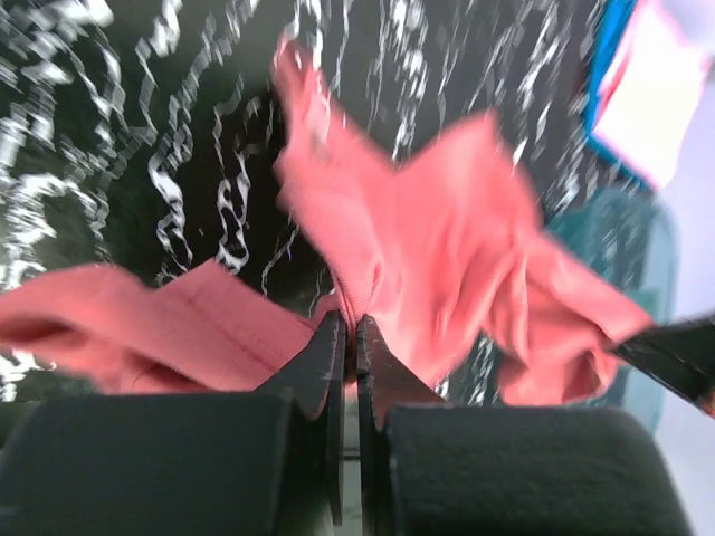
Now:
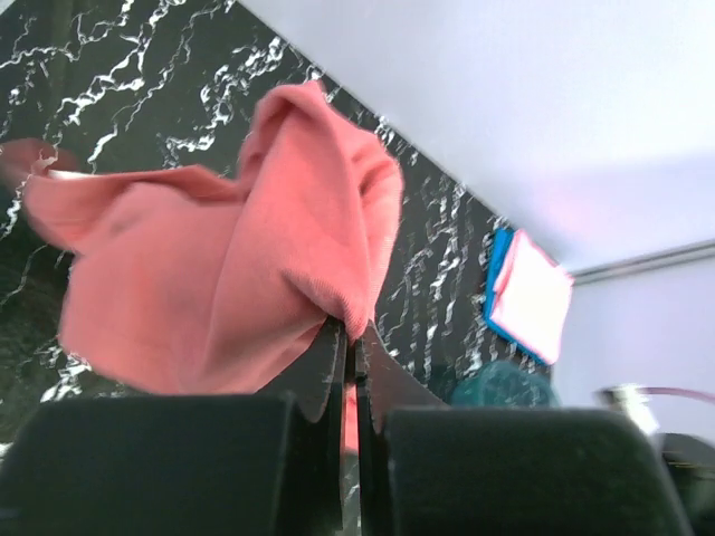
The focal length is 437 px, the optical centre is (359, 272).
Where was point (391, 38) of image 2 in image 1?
out of view
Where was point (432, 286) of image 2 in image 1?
[520, 90]
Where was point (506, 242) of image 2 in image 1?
[622, 19]
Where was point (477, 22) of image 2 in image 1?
out of view
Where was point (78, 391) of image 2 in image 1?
[42, 272]
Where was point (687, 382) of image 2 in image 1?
out of view
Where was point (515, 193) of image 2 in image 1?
out of view
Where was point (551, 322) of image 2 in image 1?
[668, 133]
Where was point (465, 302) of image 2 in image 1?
[559, 112]
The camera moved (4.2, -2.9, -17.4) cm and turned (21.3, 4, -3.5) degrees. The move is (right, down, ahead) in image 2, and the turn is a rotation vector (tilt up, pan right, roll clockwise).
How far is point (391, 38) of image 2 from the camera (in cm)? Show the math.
Match in image 1: out of view, so can't triangulate
Depth ≈ 67.6 cm
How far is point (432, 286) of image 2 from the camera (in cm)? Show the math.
Match in image 1: (520, 90)
Lens distortion: small
With the camera's turn undone = (520, 90) rotated by (-21.3, -4, 3.5) degrees = (481, 272)
Shift in x = 481 - 432 = 49 px
Pixels from centre = 481 - 359 = 122 px
Depth = (focal length × move right - pixels from centre × move ahead) / shift = (437 × 4.2 - 122 × (-17.4)) / 49 = (1835.4 - (-2122.8)) / 49 = 3958.2 / 49 = 80.8 cm
